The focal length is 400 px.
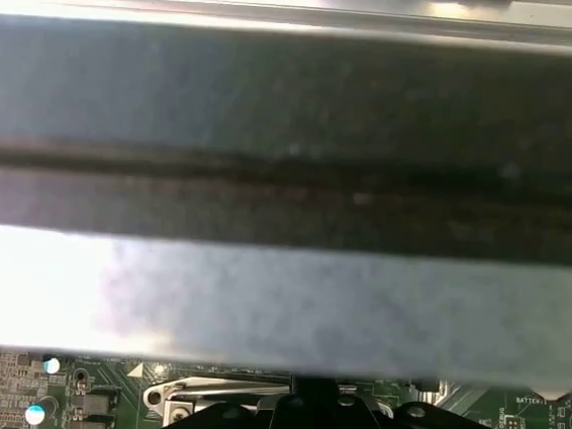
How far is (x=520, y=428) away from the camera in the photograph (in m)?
0.16

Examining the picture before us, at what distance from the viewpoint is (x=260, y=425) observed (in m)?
0.10

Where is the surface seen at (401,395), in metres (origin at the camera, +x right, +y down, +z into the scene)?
(0.048, 0.075, 0.164)

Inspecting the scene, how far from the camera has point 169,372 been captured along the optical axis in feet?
0.54

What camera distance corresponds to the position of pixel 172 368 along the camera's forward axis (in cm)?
16.4

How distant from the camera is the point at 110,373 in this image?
0.17 metres

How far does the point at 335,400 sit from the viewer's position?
0.11 meters

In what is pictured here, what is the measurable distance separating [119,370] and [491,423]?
0.16 m

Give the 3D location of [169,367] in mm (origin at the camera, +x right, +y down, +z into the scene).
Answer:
(-48, 64, 165)

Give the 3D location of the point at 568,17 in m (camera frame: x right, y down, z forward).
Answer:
(0.149, -0.104, 0.211)

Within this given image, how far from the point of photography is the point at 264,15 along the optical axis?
21.1 centimetres

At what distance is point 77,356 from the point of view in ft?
0.54

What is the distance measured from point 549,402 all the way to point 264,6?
22.8 cm

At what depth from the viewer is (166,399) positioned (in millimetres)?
160
